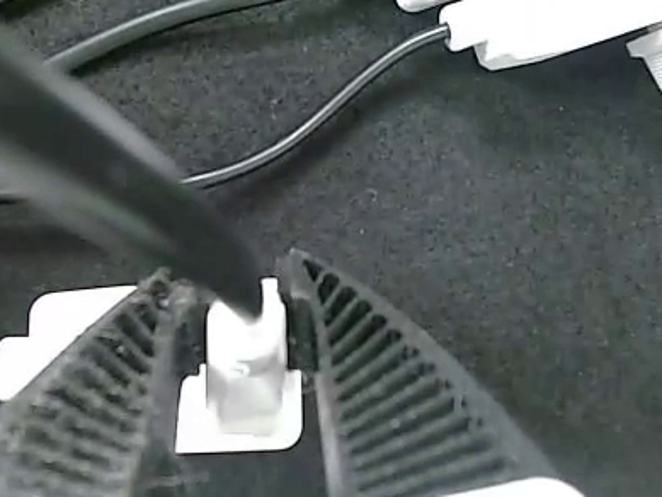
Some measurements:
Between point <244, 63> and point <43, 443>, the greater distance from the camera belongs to point <244, 63>.
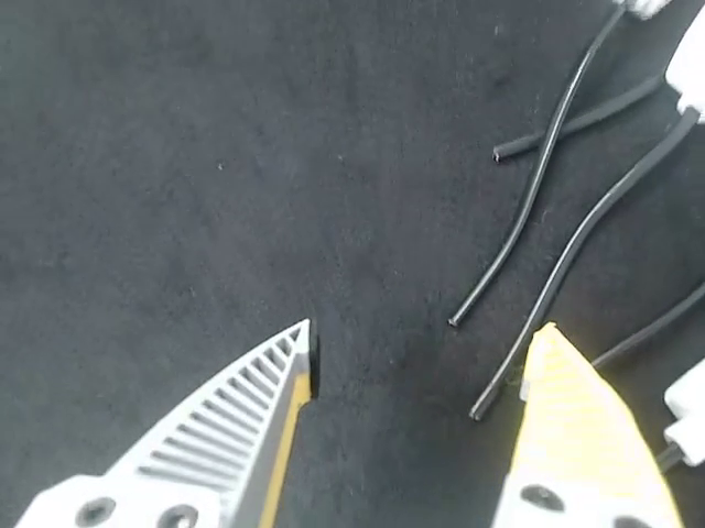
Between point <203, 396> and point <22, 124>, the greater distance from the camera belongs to point <22, 124>.
